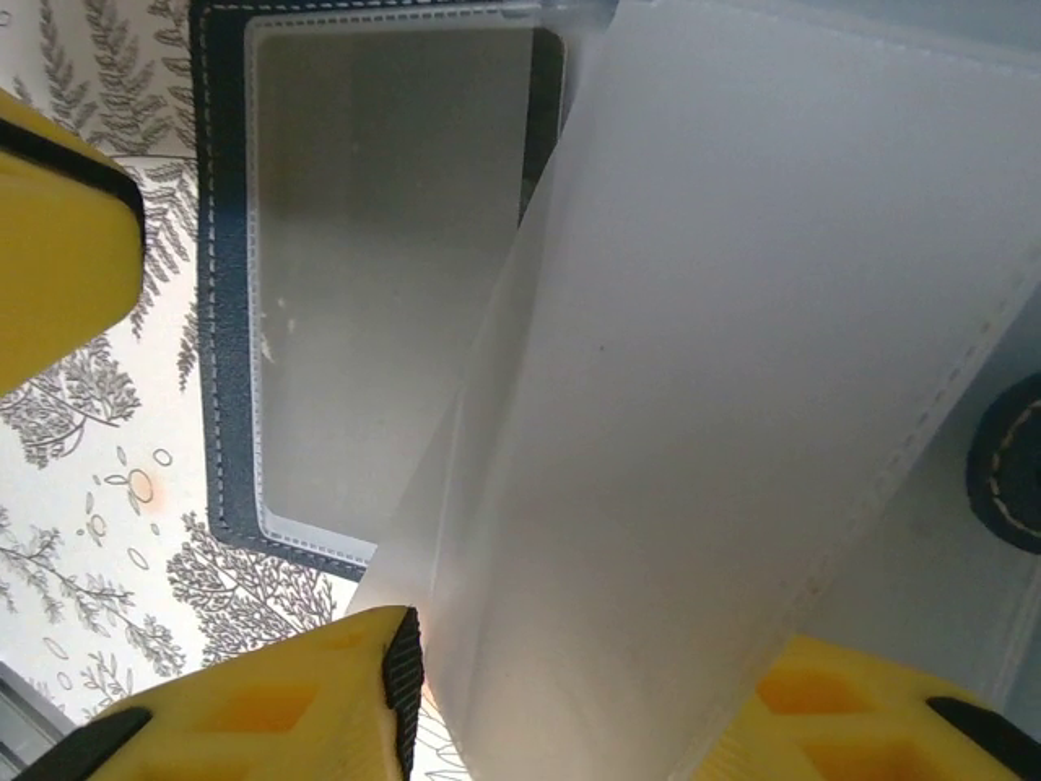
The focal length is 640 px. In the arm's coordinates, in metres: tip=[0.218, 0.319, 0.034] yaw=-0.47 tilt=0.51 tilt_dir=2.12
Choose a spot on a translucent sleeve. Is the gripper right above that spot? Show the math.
Translucent sleeve: at (732, 326)
Going straight down, the gripper lands at: (533, 632)
Gap right in the picture ≈ 0.027 m
Gap up in the picture ≈ 0.045 m
Picture right, in the arm's axes = (cos(yaw), sin(yaw)) = (cos(-0.47), sin(-0.47)) = (0.892, -0.453)
Picture up, in the arm's axes = (-sin(yaw), cos(yaw)) = (0.453, 0.892)
Move = gap right * picture right + gap up * picture up = 0.027 * (0.892, -0.453) + 0.045 * (0.453, 0.892) = (0.044, 0.028) m
Goal = tip + move = (0.218, 0.319) + (0.044, 0.028) = (0.262, 0.347) m
Length of the move = sqrt(0.044^2 + 0.028^2) = 0.052 m
Lined up (within 0.02 m)? 0.052 >= 0.02, so no
